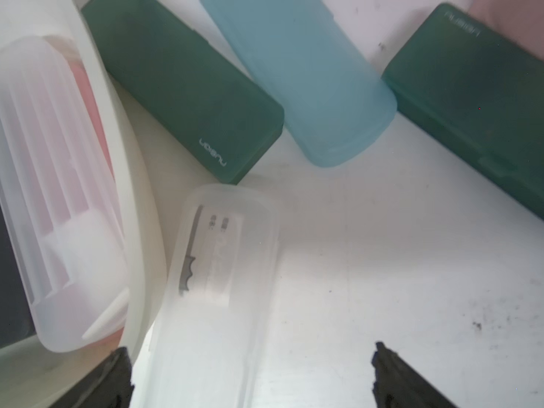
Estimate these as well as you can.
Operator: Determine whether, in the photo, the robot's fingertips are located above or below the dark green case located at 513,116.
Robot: below
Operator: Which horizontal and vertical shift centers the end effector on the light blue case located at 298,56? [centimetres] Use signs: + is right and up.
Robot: [3.9, 10.8]
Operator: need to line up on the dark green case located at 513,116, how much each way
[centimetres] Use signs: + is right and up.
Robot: [17.7, 7.2]
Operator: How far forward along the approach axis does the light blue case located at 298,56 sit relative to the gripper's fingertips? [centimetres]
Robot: 16.6
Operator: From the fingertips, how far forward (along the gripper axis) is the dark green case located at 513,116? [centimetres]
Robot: 11.7
